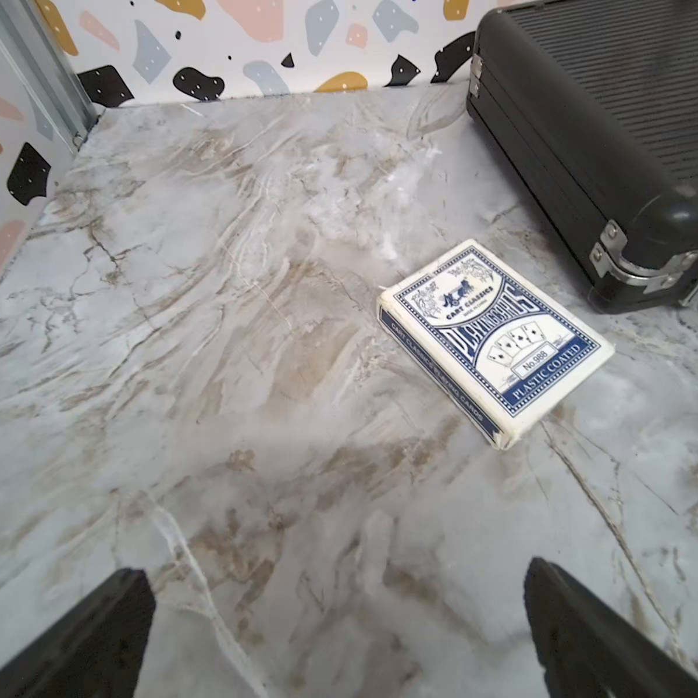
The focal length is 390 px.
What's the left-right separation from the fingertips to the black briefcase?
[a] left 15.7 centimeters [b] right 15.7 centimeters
[b]
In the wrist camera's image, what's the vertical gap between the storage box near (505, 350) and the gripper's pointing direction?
up 1.2 centimeters
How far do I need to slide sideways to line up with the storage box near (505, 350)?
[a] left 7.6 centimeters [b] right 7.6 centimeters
[b]
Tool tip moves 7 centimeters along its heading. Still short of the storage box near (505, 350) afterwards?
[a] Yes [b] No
[a]
